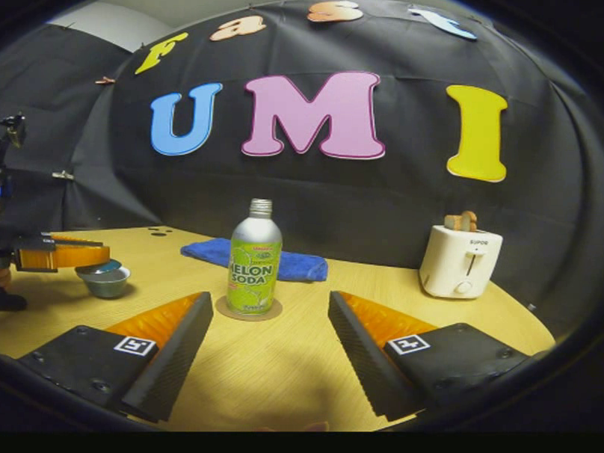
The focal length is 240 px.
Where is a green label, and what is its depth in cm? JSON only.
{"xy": [253, 256], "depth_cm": 27.7}
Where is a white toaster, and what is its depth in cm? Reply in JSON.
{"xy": [463, 253], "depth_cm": 30.1}
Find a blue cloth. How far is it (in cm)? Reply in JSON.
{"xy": [303, 267], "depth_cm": 46.6}
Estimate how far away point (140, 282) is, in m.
0.357
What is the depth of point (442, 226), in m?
0.420
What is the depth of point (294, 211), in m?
0.580
